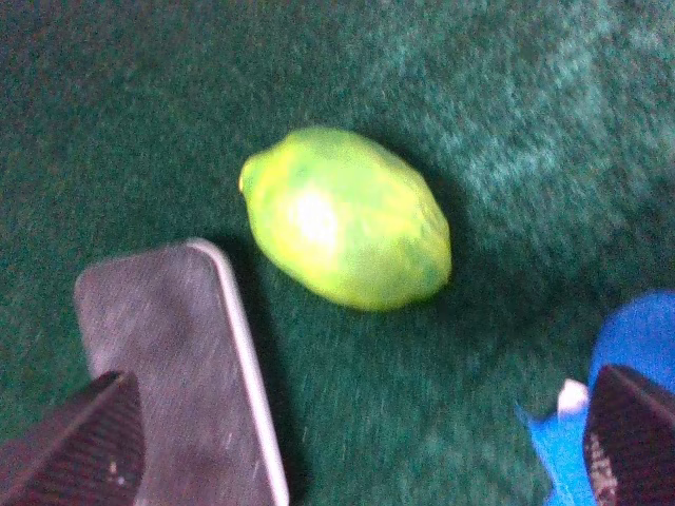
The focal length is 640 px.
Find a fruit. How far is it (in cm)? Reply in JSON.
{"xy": [345, 216], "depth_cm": 22.5}
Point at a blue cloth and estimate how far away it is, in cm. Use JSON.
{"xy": [636, 337], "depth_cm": 26.7}
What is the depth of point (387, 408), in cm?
27.6
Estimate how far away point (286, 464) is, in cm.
27.2
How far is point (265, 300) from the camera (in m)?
0.28
